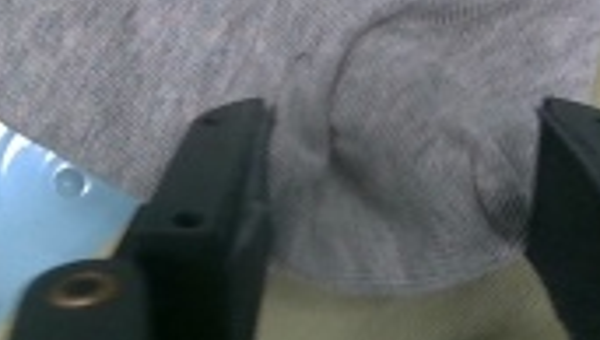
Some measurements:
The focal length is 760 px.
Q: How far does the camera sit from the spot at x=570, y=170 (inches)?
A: roughly 3.3 inches
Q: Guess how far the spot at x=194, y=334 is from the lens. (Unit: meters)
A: roughly 0.074 meters
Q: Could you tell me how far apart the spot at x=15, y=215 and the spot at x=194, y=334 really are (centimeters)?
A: roughly 6.3 centimeters
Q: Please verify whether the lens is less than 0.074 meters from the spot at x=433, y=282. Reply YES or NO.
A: NO
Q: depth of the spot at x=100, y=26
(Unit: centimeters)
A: roughly 11.3 centimeters
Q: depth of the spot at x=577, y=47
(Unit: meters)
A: roughly 0.101 meters
